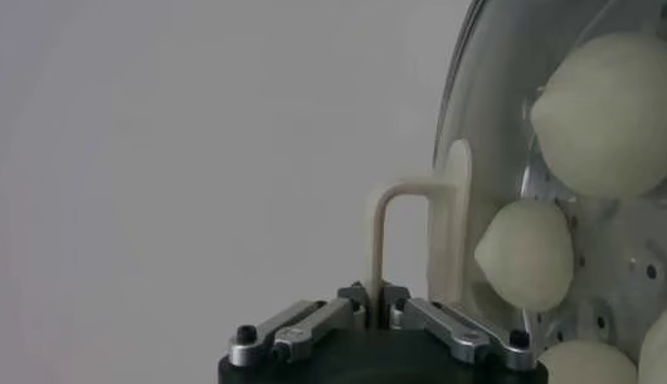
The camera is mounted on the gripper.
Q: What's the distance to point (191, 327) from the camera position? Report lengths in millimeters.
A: It's 506 mm away.
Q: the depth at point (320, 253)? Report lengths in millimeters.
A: The camera is 485 mm from point (320, 253).
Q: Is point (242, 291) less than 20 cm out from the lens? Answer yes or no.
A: no
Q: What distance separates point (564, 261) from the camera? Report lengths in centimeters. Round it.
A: Depth: 25 cm.
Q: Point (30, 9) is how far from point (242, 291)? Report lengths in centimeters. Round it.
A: Approximately 36 cm.
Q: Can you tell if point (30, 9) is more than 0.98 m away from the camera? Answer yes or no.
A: no
